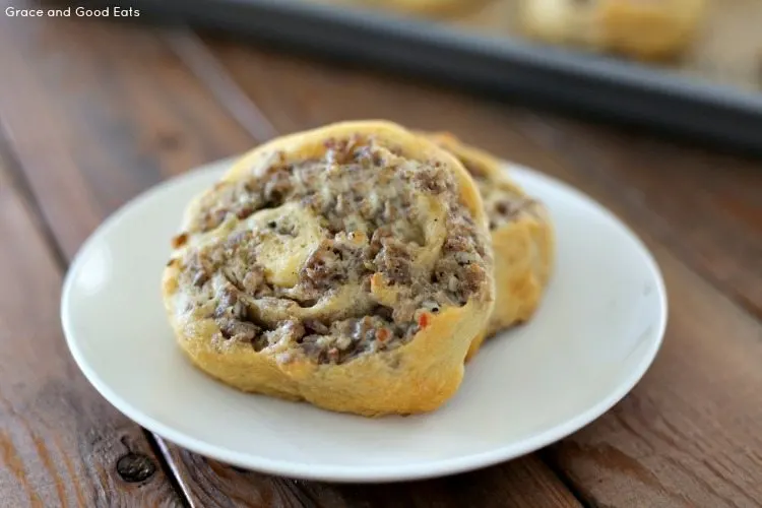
the white ceramic plate observed depth - 0.360 m
depth to the surface at (731,240) - 0.502 m
the surface at (214,400)/the surface at (57,270) closer to camera - The surface at (214,400)
range to the surface at (410,346) - 0.362 m
